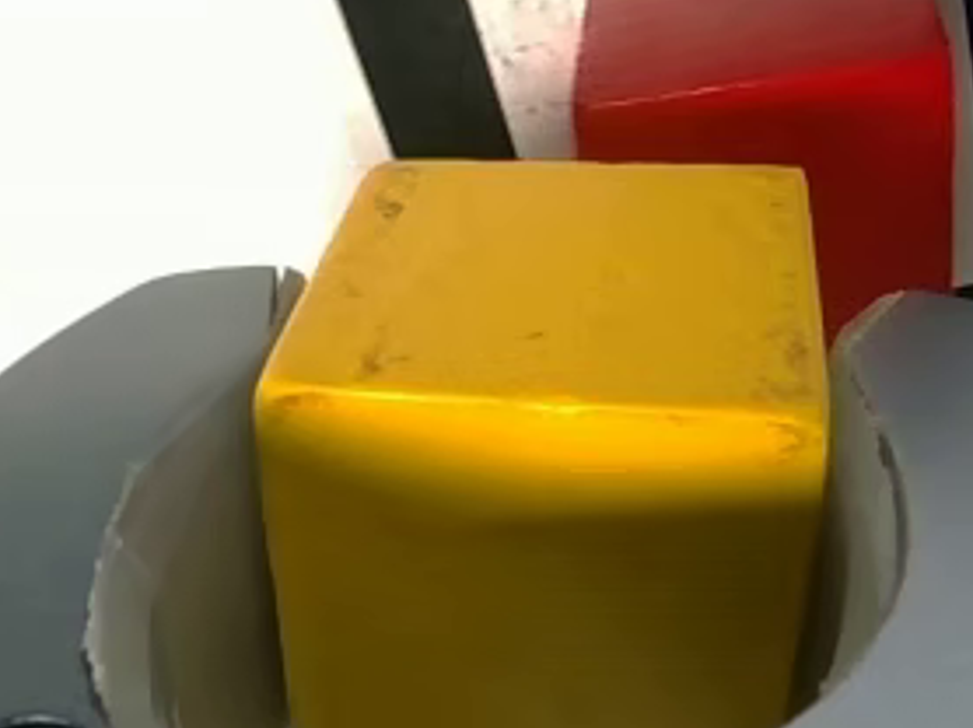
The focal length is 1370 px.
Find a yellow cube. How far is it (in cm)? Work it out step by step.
Location: (540, 393)
Opposite edges: (260, 479), (820, 479)
Size in pixels = 820 - 260 = 560 px
Actual size ≈ 3.9 cm
Distance = focal length × actual size / size in pixels = 1370 × 3.9 / 560 = 9.5 cm
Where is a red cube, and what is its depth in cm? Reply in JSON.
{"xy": [803, 61], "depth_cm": 14.8}
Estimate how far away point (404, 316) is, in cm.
10.2
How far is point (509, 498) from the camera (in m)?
0.096
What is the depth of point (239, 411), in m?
0.100
